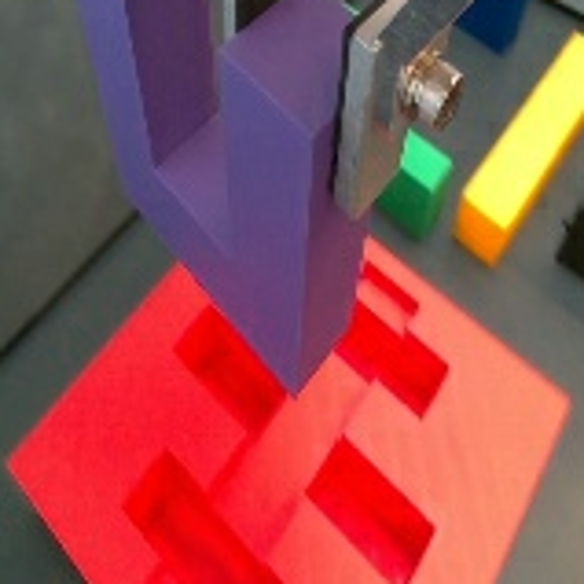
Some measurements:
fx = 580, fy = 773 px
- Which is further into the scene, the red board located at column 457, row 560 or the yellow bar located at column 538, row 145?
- The yellow bar.
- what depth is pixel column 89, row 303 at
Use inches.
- 17 in.
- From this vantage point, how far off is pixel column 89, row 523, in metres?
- 0.31 m.
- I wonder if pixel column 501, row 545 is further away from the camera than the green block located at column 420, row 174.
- No.
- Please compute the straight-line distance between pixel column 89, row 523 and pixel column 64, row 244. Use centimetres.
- 18 cm.
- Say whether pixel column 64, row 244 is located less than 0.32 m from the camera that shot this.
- No.
